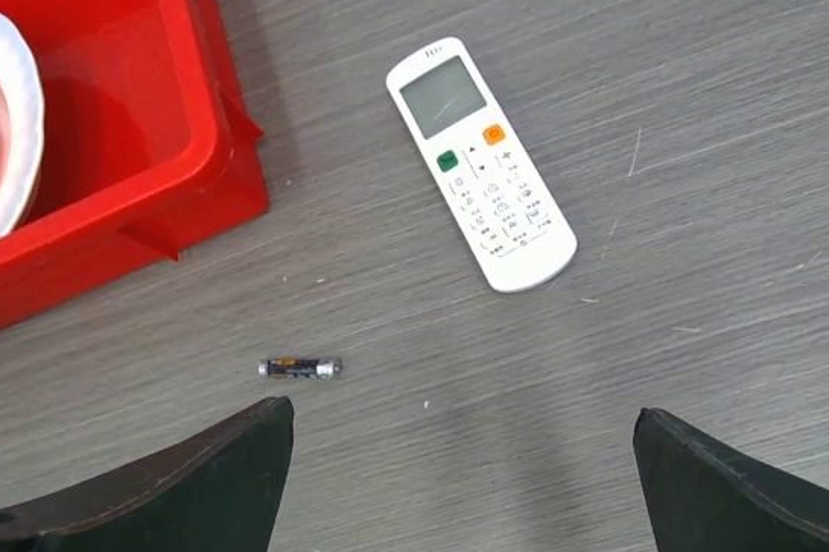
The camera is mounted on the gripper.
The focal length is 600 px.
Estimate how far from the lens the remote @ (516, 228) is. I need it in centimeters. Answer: Approx. 28.2cm
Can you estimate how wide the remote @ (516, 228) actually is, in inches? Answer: Approx. 1.8in
